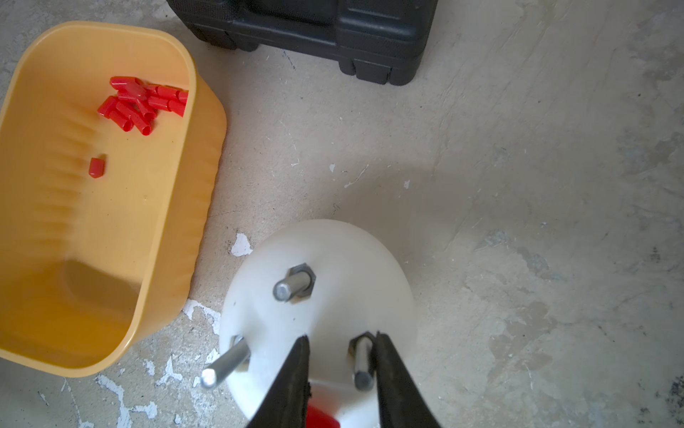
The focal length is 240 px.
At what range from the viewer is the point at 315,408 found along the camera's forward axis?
85mm

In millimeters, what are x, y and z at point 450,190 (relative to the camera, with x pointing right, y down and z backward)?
(99, -19, -217)

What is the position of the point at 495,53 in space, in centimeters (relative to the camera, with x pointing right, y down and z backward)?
(14.7, -14.1, -22.7)

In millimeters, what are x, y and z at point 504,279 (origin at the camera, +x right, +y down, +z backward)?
(140, 53, -205)

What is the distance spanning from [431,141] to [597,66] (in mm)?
162

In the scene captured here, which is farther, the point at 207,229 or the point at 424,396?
the point at 207,229

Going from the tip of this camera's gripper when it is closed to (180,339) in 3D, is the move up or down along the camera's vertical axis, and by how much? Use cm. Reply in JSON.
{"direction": "down", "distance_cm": 6.0}

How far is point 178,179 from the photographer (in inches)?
6.90

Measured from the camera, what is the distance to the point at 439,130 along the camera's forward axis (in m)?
0.224

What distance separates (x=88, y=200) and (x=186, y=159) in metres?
0.161

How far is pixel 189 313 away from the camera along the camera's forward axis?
0.228 metres

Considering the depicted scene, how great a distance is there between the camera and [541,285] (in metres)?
0.201

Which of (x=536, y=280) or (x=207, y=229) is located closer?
(x=536, y=280)

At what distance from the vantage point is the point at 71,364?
0.167 m

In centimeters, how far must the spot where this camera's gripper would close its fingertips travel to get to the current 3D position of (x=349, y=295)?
2.1

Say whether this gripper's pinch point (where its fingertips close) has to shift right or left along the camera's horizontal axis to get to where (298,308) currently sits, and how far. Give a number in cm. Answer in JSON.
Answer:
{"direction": "left", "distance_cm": 1.9}

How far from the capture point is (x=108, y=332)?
0.678 ft

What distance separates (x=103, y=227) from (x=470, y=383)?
37.0cm

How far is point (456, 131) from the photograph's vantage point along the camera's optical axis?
0.223 meters

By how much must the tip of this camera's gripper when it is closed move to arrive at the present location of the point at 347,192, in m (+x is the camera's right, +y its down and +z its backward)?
(0.006, -0.069, -0.130)

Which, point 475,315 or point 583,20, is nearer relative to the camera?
point 475,315

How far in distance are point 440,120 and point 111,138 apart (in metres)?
0.335

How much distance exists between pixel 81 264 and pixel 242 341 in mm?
256

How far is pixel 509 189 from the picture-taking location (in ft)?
0.697

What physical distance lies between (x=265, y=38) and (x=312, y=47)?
0.149 feet
